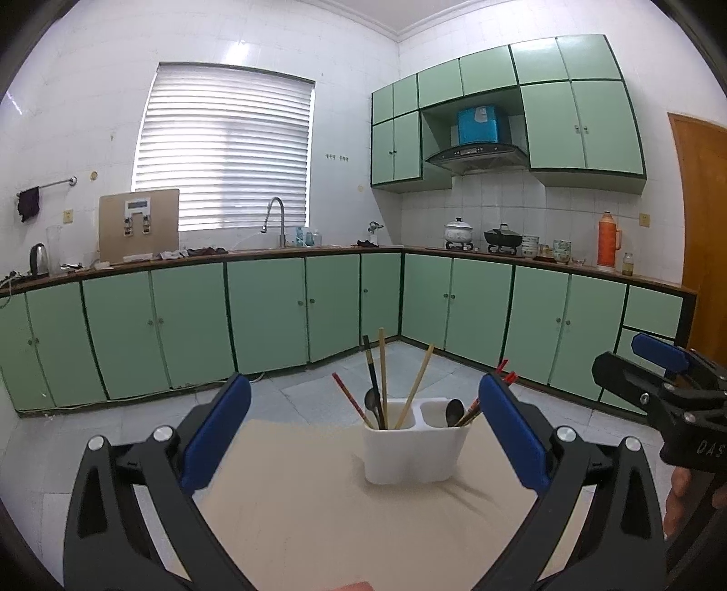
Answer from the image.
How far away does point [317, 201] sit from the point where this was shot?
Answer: 2.26 m.
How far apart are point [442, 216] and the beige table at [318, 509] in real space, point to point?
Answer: 2.59 m.
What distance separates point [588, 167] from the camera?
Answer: 1.09 m.
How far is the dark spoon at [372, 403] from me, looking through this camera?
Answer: 0.38 m.
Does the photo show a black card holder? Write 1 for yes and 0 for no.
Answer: 0
